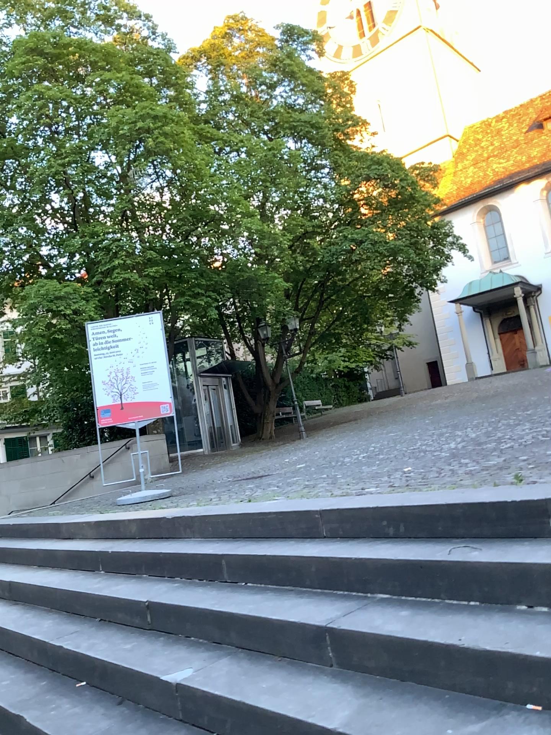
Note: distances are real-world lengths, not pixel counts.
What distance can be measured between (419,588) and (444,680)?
17.5 inches

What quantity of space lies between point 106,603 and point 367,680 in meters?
1.98

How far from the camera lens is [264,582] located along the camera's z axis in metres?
2.87

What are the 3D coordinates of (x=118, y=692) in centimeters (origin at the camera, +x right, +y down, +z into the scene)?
(-69, 147, 269)

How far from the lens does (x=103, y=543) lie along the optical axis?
428cm

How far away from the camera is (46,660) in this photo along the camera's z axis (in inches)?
125

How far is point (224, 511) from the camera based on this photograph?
3.76 m

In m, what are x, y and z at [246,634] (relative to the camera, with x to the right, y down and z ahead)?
(-0.11, 1.14, 2.51)

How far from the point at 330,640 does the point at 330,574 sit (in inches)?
17.0

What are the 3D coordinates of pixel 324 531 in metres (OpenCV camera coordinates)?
(0.25, 0.85, 3.01)

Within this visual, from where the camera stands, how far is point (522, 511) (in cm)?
232

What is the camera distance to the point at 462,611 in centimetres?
202

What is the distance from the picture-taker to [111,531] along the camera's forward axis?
4.38 metres

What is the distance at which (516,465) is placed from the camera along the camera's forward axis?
12.3 ft

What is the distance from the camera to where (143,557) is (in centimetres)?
381
